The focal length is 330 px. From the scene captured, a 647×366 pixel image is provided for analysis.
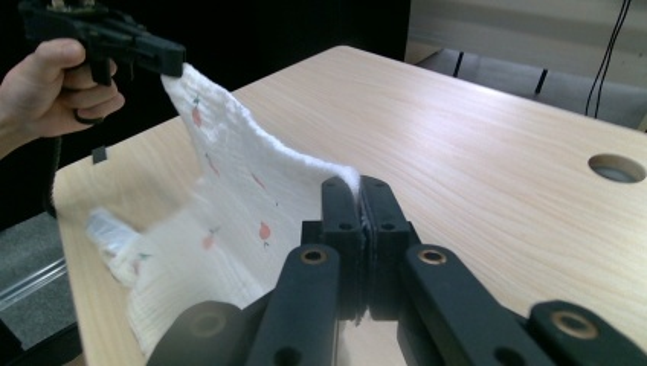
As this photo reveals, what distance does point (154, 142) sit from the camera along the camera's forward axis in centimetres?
53.1

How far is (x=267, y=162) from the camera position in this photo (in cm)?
19.0

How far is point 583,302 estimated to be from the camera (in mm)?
257

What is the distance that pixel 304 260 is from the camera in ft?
0.226

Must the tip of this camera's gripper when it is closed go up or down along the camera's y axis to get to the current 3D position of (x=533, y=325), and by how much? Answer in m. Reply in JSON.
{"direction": "down", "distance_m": 0.017}

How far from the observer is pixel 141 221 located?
392 mm

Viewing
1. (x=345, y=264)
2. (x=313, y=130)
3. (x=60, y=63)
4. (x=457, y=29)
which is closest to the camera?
(x=345, y=264)

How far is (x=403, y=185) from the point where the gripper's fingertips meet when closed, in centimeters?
28.1

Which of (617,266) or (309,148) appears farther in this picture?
(309,148)

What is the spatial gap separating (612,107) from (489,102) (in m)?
1.281

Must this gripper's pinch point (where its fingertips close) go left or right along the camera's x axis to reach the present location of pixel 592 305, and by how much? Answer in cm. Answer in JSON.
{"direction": "right", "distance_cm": 19.9}

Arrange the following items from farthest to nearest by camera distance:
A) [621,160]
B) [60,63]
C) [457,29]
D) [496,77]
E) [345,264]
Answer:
[496,77] → [457,29] → [621,160] → [60,63] → [345,264]

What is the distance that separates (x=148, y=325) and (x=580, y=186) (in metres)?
0.442

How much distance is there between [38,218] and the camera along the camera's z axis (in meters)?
1.513

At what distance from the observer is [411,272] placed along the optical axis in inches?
2.63

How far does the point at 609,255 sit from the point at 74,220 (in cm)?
57.6

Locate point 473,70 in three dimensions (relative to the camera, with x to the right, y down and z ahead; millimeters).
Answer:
(837, -620, 1831)

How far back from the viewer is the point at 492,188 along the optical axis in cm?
35.8

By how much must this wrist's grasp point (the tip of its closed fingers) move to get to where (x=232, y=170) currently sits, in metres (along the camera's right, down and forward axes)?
(-0.070, -0.015, 0.112)

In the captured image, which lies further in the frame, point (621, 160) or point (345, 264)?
point (621, 160)

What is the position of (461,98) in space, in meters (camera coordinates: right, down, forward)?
(0.211, -0.128, 0.502)

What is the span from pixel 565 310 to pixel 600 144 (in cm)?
44.3

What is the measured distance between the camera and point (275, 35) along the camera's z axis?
1204mm

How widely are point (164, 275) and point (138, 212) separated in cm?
11.9

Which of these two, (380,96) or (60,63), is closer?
(60,63)

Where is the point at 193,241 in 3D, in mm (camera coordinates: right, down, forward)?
(-139, 63, 354)

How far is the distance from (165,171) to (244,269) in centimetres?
23.1
